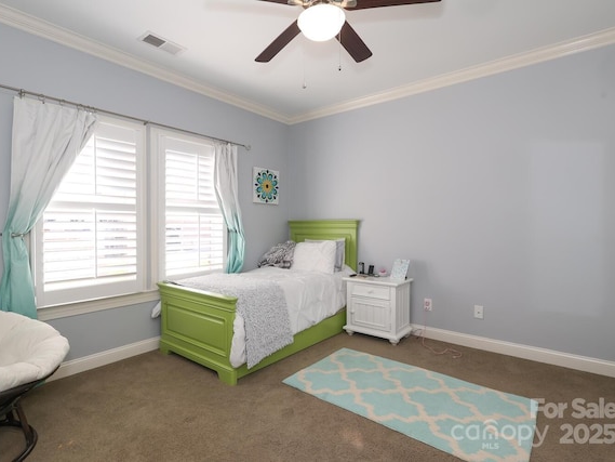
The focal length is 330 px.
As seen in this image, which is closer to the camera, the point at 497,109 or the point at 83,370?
the point at 83,370

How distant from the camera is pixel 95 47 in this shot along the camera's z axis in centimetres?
261

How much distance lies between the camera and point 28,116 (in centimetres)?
230

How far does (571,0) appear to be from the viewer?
2.22m

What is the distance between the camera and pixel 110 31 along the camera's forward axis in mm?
2470

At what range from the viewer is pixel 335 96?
3824 millimetres

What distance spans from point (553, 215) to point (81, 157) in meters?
3.86

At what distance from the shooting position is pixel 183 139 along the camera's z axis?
327 cm

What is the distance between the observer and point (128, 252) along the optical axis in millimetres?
2849

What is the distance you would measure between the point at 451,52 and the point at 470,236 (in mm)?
1637

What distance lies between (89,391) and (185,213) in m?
1.67

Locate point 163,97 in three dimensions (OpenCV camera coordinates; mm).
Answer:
(-1362, -1257, 3112)

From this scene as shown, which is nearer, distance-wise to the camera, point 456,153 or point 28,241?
point 28,241

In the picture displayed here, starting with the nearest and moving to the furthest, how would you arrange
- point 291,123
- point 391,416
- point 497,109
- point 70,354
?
1. point 391,416
2. point 70,354
3. point 497,109
4. point 291,123

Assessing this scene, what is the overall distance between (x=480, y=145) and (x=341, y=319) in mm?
2206

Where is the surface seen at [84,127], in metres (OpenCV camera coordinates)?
(-1.74, -0.81, 2.54)

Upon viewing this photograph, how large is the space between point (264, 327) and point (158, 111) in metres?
2.19

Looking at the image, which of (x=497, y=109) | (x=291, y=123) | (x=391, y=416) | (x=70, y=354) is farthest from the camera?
(x=291, y=123)

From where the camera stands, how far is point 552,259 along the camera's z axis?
2859 millimetres

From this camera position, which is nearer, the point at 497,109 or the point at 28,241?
the point at 28,241

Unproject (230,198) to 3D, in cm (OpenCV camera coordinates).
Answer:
(-85, -36, 367)

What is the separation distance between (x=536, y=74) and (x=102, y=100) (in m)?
3.65

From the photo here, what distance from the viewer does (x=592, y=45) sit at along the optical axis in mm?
2673
